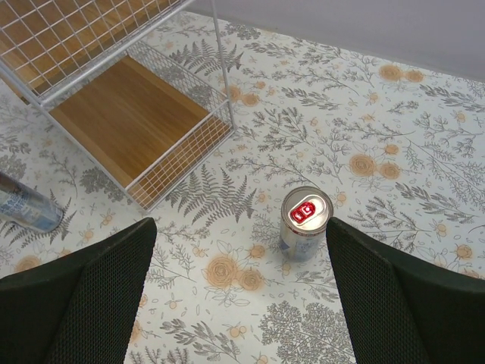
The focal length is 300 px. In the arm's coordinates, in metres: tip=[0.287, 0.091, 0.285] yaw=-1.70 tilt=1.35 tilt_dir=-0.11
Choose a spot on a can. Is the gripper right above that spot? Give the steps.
Can: at (24, 206)
Where the gripper would land: (261, 294)
Offset right in the image: about -0.310 m
Offset up in the image: about 0.102 m
Image right, in the arm's axes = (cos(yaw), sin(yaw)) = (cos(-1.70), sin(-1.70)) = (-0.129, -0.992)
Image up, in the arm's axes = (-sin(yaw), cos(yaw)) = (0.992, -0.129)
Move = offset right * image right + offset up * image up = -0.310 * (-0.129, -0.992) + 0.102 * (0.992, -0.129) = (0.141, 0.294) m
Goal = tip + move = (0.287, 0.091) + (0.141, 0.294) = (0.428, 0.385) m
Distance to move = sqrt(0.141^2 + 0.294^2) = 0.326 m
Lined up (within 0.02 m)? 0.326 >= 0.02, so no
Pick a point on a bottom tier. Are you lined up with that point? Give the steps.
Bottom tier: at (147, 133)
Where the gripper would land: (261, 294)
Offset right in the image: about -0.186 m
Offset up in the image: about 0.258 m
Image right, in the arm's axes = (cos(yaw), sin(yaw)) = (cos(-1.70), sin(-1.70)) = (-0.129, -0.992)
Image up, in the arm's axes = (-sin(yaw), cos(yaw)) = (0.992, -0.129)
Move = offset right * image right + offset up * image up = -0.186 * (-0.129, -0.992) + 0.258 * (0.992, -0.129) = (0.280, 0.151) m
Goal = tip + move = (0.287, 0.091) + (0.280, 0.151) = (0.567, 0.242) m
Distance to move = sqrt(0.280^2 + 0.151^2) = 0.318 m
Lined up (within 0.02 m)? 0.318 >= 0.02, so no
